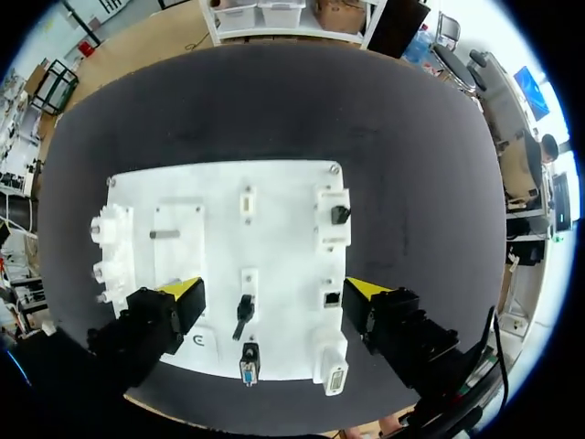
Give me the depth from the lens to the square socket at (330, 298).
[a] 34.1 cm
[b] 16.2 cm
[b] 16.2 cm
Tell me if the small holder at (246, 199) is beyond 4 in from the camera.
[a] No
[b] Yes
[b] Yes
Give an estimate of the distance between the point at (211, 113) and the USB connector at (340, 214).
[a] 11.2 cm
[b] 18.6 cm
[b] 18.6 cm
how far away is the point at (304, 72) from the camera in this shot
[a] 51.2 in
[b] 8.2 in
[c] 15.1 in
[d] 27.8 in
[b] 8.2 in
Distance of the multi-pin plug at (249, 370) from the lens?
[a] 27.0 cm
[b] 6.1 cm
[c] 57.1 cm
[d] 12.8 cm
[d] 12.8 cm
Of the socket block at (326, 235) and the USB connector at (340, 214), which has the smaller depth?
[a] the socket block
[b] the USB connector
[b] the USB connector
